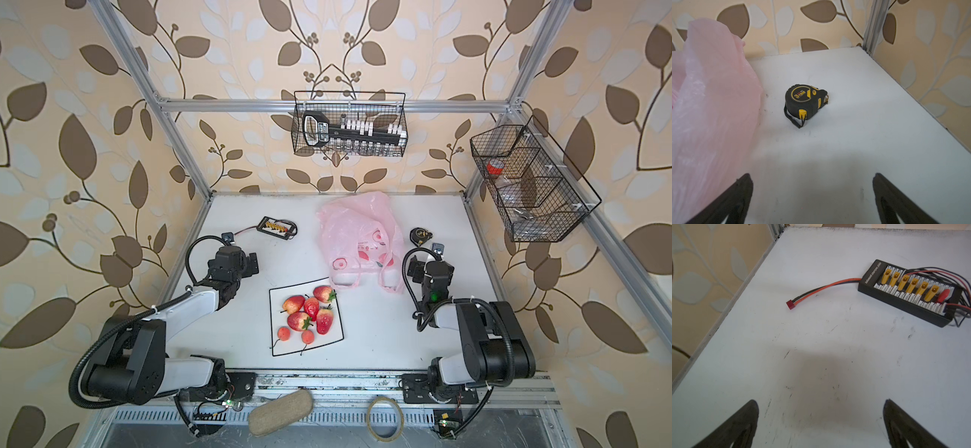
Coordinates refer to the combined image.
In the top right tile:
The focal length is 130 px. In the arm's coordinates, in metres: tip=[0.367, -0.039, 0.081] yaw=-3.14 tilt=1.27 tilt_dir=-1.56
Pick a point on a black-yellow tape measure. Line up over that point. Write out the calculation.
Black-yellow tape measure: at (804, 101)
Where the gripper would land: (812, 203)
Offset right in the picture ≈ -0.011 m
Offset up in the picture ≈ 0.123 m
Picture right, in the arm's axes = (cos(yaw), sin(yaw)) = (cos(-3.14), sin(-3.14)) = (-1.000, -0.002)
Picture up, in the arm's axes = (-sin(yaw), cos(yaw)) = (0.002, -1.000)
Move = offset right * picture right + offset up * picture up = -0.011 * (-1.000, -0.002) + 0.123 * (0.002, -1.000) = (0.011, -0.123) m
New position = tip + move = (0.367, -0.039) + (0.011, -0.123) = (0.378, -0.162) m
Length of the move = sqrt(0.011^2 + (-0.123)^2) = 0.123 m
Already lined up (within 0.02 m)? 0.123 >= 0.02, so no
